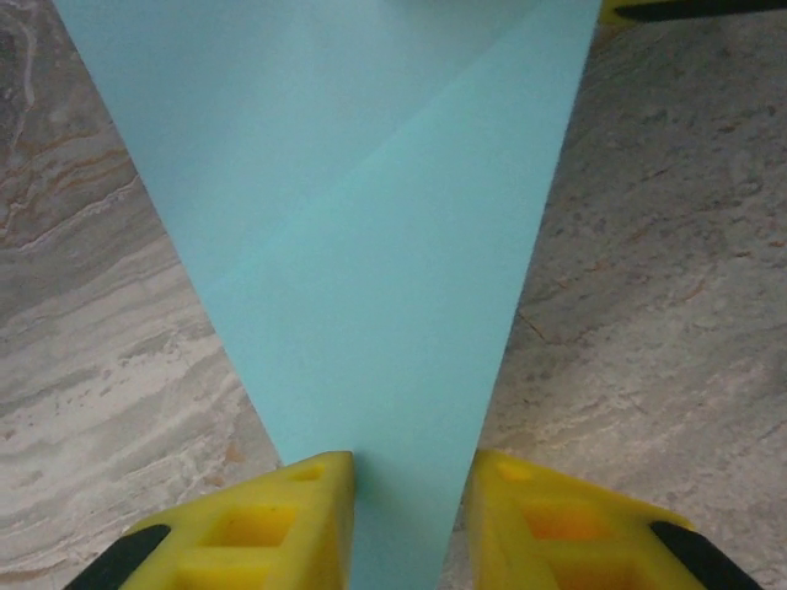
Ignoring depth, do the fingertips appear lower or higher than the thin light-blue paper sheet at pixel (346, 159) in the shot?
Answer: Lower.
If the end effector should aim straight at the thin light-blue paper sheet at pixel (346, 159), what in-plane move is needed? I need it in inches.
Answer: Left by 0.5 inches and up by 2.1 inches.
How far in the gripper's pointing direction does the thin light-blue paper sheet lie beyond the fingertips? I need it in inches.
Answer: 1.3 inches.
